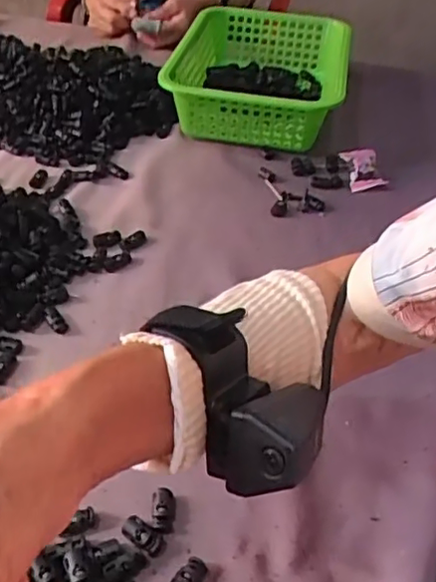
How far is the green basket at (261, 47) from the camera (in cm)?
84.2
